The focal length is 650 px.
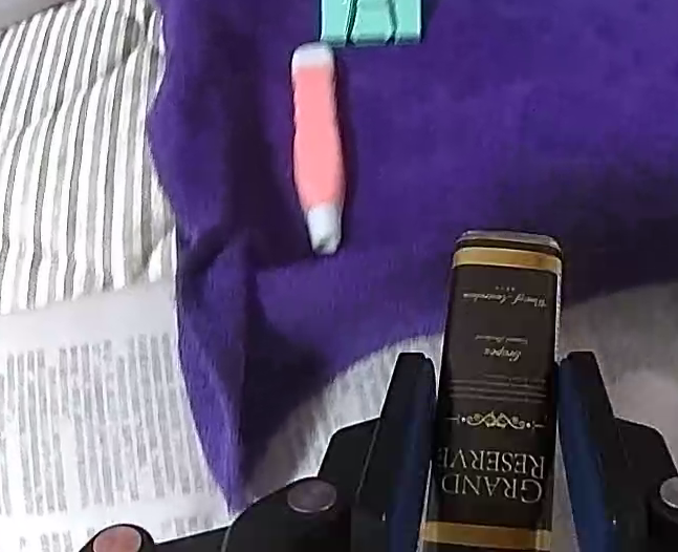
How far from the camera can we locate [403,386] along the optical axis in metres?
0.110

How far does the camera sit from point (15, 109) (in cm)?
26.8

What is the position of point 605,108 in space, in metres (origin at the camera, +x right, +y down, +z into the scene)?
(0.100, -0.064, 0.224)

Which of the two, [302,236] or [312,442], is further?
[302,236]

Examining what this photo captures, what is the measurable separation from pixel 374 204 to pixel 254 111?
0.060 meters

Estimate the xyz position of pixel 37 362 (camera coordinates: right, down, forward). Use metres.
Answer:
(-0.102, 0.030, 0.197)

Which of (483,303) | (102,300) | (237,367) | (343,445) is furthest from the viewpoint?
(102,300)

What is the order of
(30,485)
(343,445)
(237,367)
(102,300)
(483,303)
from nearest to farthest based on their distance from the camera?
(343,445)
(483,303)
(237,367)
(30,485)
(102,300)

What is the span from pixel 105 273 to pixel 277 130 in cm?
8.1

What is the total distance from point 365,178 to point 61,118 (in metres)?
0.145

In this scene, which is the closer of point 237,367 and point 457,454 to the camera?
point 457,454

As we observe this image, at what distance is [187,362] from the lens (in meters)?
0.154

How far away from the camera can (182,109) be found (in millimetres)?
201

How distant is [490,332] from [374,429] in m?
0.035

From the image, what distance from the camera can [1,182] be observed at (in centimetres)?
24.5

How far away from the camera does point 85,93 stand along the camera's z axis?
26.6cm

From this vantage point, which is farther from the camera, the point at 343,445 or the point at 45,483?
the point at 45,483

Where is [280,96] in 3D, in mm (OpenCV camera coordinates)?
(-24, -68, 242)

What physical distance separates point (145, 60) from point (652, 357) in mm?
241

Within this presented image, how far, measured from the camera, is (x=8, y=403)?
0.625ft

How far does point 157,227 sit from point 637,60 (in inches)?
7.96

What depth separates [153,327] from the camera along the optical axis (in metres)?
0.201

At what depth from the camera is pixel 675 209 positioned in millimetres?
198
